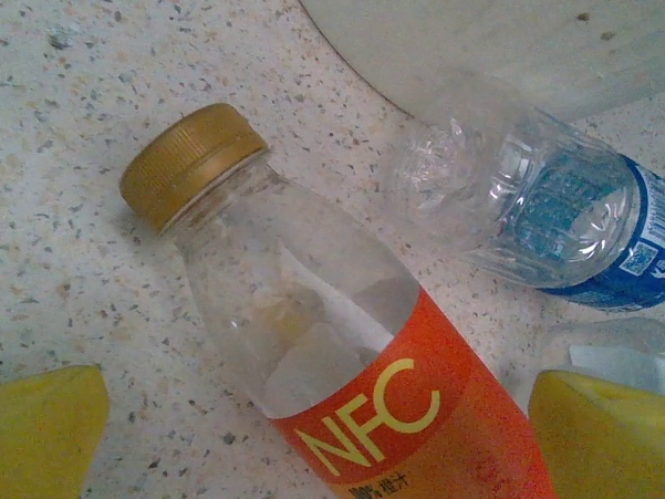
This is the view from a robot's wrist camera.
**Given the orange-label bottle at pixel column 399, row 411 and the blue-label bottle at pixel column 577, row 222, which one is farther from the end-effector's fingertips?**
blue-label bottle

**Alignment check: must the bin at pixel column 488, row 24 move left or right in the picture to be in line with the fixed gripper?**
left

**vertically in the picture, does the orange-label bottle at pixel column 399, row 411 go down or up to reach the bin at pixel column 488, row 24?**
up

